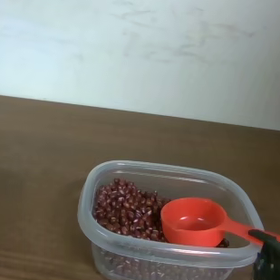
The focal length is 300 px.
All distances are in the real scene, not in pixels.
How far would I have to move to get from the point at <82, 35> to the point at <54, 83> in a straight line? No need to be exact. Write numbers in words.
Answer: Eleven centimetres.
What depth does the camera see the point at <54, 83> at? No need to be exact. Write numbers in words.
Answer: Fifty-nine centimetres.
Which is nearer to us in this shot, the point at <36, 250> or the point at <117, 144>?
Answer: The point at <36, 250>.
